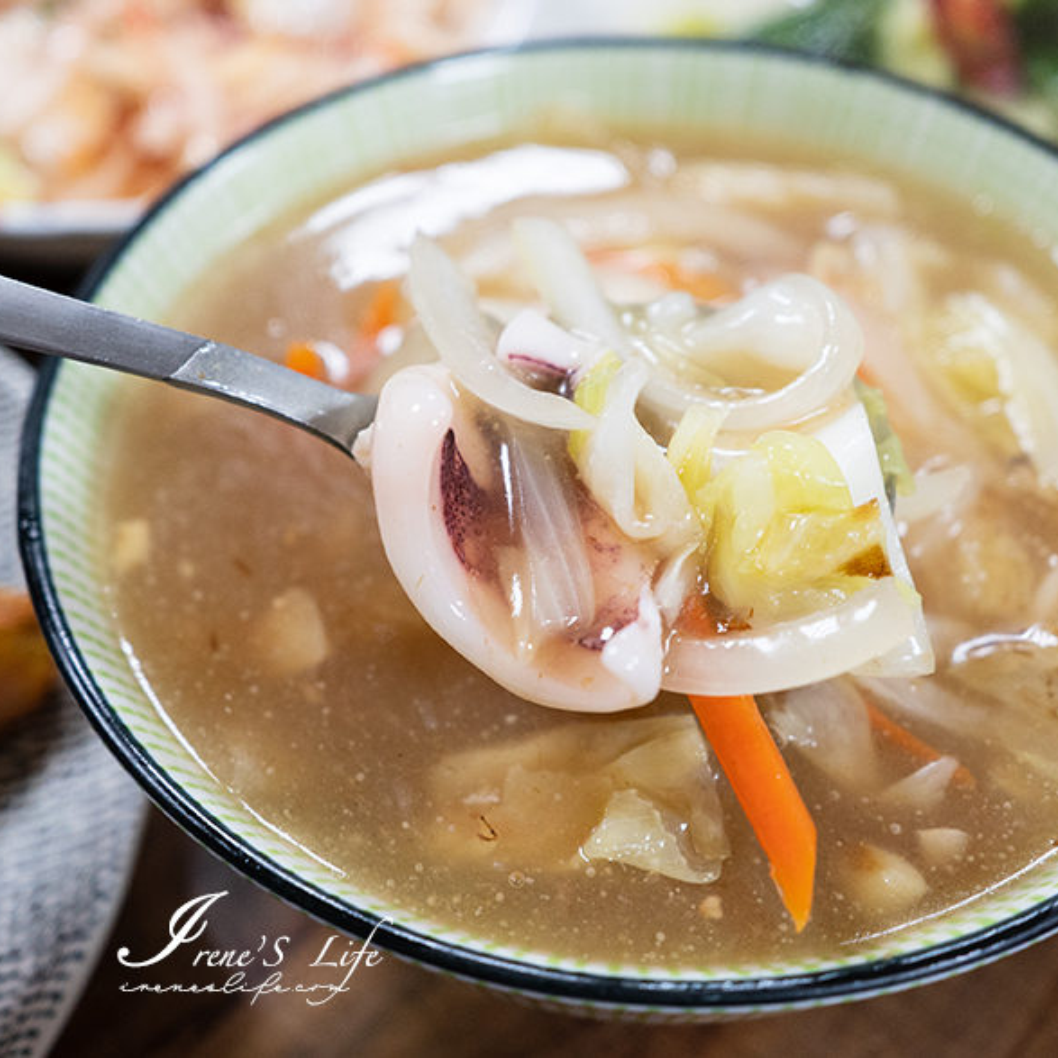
Estimate how far from the lens pixel column 875, row 602 is.
1) 9.5 centimeters
2) 19.3 centimeters
2
Find the distance between the carrot slice @ column 765, row 795 and the camera.
1) 20.1 centimeters
2) 39.4 centimeters
3) 10.3 centimeters
4) 5.3 centimeters
1
How much distance lies between the carrot slice @ column 765, row 795 and pixel column 875, row 602, point to point?
1) 9.3 centimeters
2) 4.9 centimeters
3) 2.6 centimeters
3
What's the range from the camera to pixel column 1017, row 253?
1) 14.9 centimeters
2) 25.7 centimeters
3) 8.7 centimeters
2
What depth would a depth sensor at the camera report for pixel column 195, row 480?
1) 49.7 centimeters
2) 105.0 centimeters
3) 23.5 centimeters
3
Pixel column 599, row 136 — depth?
1) 27.1 centimeters
2) 15.0 centimeters
1
